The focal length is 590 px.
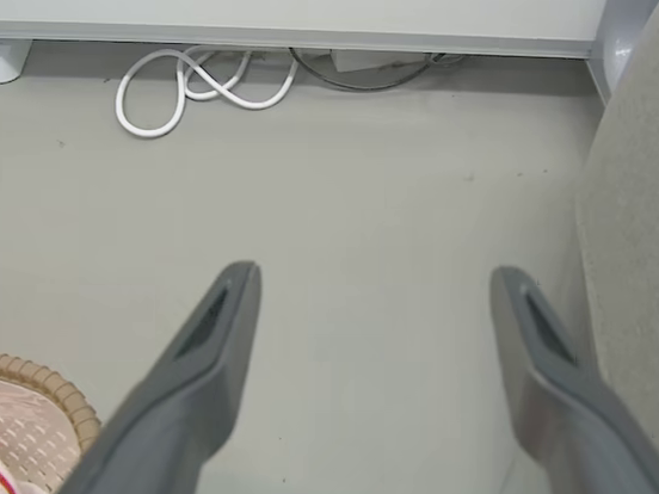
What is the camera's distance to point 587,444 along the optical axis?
0.07 metres

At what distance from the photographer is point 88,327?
48.0 cm

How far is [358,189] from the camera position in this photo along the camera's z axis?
0.57 m

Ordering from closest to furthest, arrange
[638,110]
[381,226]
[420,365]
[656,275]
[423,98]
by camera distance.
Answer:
[656,275], [638,110], [420,365], [381,226], [423,98]

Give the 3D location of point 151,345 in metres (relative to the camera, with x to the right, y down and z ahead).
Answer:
(-0.139, 0.077, 0.466)

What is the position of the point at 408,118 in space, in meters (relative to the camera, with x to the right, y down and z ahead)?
(0.087, -0.141, 0.639)

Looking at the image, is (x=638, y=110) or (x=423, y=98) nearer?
(x=638, y=110)

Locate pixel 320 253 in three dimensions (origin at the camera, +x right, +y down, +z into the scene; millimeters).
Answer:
(-8, 6, 518)

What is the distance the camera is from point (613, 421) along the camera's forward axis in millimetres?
70

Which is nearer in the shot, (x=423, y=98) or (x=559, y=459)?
(x=559, y=459)

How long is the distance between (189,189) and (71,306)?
6.07 inches

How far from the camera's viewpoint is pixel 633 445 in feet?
0.22

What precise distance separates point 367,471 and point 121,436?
0.35 meters

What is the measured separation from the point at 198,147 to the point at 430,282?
28.8 centimetres

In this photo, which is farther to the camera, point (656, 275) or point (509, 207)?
point (509, 207)

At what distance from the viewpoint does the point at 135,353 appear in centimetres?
46.3

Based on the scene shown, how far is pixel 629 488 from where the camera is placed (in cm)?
6.3

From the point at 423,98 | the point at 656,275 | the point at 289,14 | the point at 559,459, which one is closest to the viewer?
the point at 559,459

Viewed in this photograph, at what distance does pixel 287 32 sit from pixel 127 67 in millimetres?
225

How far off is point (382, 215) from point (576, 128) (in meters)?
0.25

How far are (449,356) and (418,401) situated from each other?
0.150 feet

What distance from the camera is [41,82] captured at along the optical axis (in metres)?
0.71

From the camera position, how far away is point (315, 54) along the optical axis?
2.308ft
